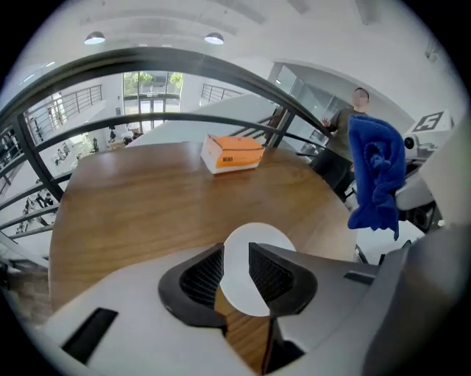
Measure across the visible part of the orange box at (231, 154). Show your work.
Physical size ~ 9.0 cm
Edge pixels: (231, 170), (233, 136)
Size in the image = sqrt((233 - 231)**2 + (170 - 136)**2) = 34 px
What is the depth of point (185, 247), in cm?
15.0
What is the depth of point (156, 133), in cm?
142.7
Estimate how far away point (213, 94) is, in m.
4.414
